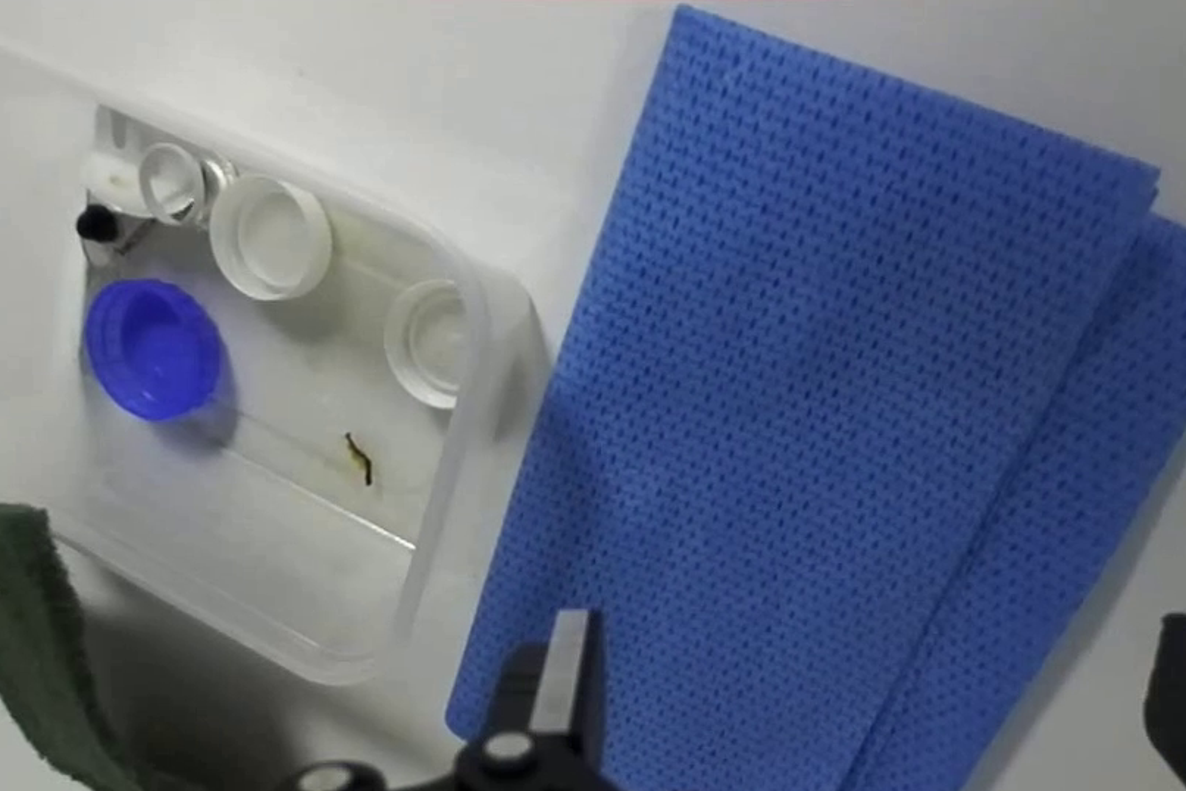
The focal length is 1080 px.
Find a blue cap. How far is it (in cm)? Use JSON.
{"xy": [153, 349], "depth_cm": 31.0}
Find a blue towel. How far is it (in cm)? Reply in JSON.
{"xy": [807, 438], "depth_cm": 25.0}
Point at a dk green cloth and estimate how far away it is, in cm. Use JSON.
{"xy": [44, 659], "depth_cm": 28.1}
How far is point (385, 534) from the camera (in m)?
0.313
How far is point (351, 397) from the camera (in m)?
0.302
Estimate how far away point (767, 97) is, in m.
0.227
